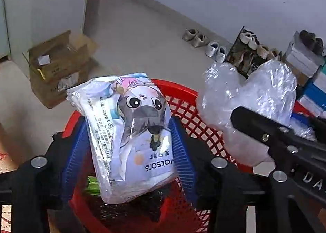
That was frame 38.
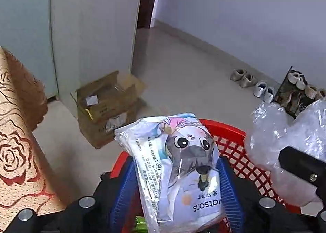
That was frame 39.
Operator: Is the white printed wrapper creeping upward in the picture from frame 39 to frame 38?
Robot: Yes
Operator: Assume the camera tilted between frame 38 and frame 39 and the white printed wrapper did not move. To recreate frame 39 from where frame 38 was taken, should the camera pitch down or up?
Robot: Up
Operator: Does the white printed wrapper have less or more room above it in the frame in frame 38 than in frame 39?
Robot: Less
